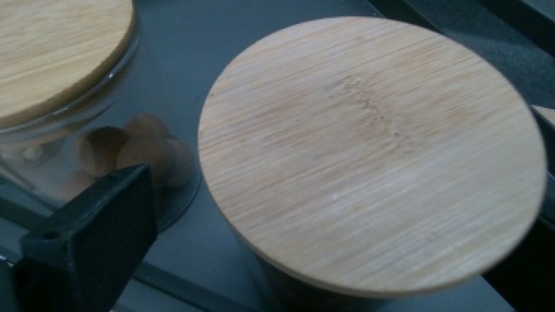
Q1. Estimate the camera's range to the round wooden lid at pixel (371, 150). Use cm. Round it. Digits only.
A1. 6

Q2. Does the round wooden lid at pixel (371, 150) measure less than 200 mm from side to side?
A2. Yes

